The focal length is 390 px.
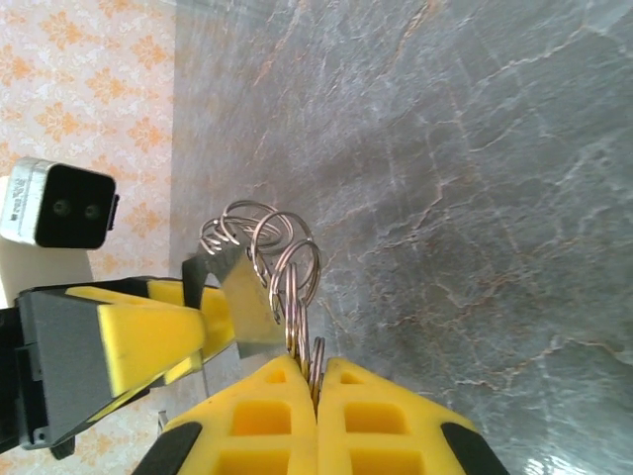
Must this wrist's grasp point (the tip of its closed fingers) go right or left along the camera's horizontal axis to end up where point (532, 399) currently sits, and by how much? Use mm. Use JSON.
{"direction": "right", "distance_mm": 57}

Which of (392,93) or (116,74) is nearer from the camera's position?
(392,93)

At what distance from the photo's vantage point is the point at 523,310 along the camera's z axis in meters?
0.11

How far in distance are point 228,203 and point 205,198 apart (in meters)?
0.08

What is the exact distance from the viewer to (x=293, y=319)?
90 mm

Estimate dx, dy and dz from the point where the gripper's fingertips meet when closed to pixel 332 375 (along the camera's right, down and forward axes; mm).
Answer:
(2, -6, -12)

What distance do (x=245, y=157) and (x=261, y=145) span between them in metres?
0.03

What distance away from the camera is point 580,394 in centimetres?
9.4

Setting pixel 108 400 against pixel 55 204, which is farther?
pixel 55 204

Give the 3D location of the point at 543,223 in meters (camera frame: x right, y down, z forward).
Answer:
(0.060, -0.003, 0.103)

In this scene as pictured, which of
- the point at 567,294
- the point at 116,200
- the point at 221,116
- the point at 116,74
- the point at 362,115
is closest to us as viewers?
the point at 567,294

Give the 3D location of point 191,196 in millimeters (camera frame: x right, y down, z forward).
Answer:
(-157, -46, 469)

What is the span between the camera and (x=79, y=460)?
588 mm

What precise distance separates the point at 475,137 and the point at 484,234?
0.03 m

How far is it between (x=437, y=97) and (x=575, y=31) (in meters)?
0.05

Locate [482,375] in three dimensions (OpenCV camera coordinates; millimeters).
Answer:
(50, 43, 118)

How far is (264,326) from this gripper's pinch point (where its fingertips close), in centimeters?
2.7

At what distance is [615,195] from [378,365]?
0.346 feet

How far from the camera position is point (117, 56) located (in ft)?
2.05

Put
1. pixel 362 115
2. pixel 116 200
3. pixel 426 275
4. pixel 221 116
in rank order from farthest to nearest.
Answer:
pixel 221 116 → pixel 116 200 → pixel 362 115 → pixel 426 275

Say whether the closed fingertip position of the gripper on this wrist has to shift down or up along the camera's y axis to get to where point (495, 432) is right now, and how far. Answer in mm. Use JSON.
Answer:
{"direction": "down", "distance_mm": 24}

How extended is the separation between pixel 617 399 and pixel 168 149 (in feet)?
2.26

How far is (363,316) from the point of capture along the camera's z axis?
6.70 inches

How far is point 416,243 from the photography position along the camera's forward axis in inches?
5.65

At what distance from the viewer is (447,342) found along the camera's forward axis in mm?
130

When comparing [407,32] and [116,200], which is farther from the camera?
[116,200]

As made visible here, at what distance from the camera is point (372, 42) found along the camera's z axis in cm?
17.0
